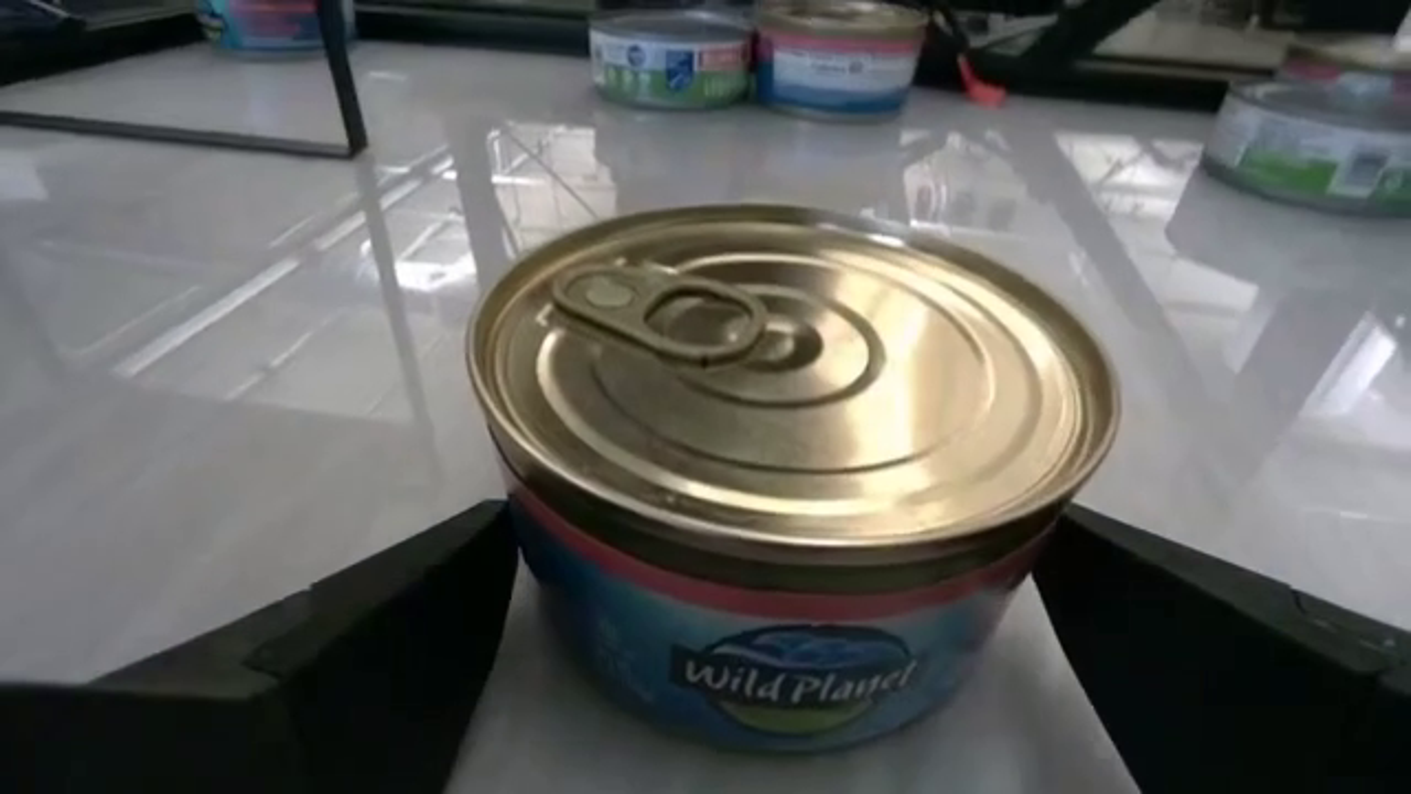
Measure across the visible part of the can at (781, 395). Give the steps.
Real span ≈ 8.4 cm
Endpoints: (598, 682), (889, 227)
Span in pixels = √((889 - 598)² + (682 - 227)²) = 540 px
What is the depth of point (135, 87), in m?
0.34
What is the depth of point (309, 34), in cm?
40.2
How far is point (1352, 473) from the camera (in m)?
0.15
